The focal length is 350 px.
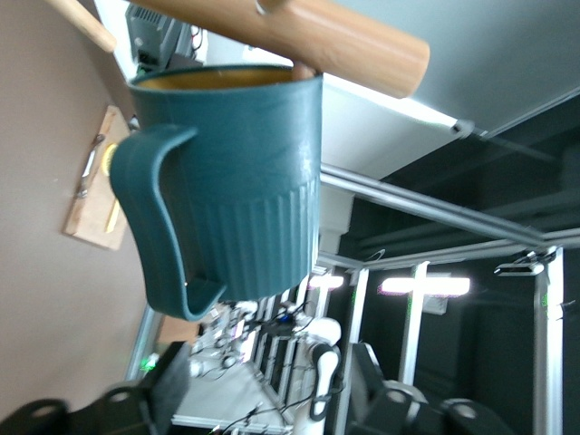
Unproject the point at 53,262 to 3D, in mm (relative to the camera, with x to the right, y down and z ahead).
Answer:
(-388, 66, 565)

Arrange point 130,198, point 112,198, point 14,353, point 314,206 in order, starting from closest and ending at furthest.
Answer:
point 130,198 → point 314,206 → point 14,353 → point 112,198

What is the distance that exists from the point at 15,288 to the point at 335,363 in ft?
3.274

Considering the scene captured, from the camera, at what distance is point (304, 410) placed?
1208 mm

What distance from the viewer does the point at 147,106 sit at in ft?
0.429

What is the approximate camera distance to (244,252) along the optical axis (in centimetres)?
15.9

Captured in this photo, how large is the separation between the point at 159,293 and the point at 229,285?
34mm

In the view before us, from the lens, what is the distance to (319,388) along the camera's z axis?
118.8cm

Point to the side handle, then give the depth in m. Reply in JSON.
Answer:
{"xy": [155, 227], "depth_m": 0.123}

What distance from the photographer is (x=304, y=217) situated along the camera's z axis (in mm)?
170

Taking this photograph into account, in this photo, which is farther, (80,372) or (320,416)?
(320,416)

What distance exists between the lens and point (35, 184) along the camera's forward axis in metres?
0.447

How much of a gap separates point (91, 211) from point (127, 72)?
27.8cm

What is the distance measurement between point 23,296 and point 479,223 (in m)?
1.017

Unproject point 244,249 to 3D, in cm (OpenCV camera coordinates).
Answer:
(-2.2, 1.3, 15.8)

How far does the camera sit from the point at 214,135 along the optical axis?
13.6cm

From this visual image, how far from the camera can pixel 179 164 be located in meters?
0.136

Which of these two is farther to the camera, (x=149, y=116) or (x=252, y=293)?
(x=252, y=293)
